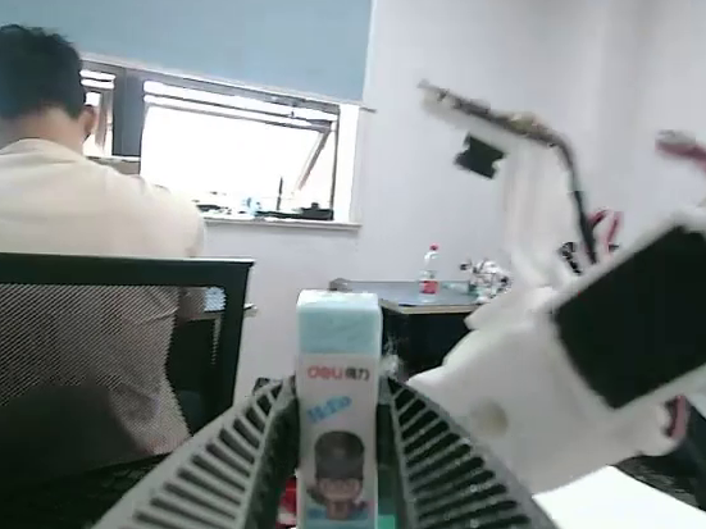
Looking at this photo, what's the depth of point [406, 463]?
0.103 meters.
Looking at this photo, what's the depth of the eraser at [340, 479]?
0.126 meters.
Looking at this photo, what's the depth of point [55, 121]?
0.814 meters.
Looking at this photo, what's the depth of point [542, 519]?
0.088 meters.
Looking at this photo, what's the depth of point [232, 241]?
2.455 meters.
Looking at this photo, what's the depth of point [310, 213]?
2.705 meters.
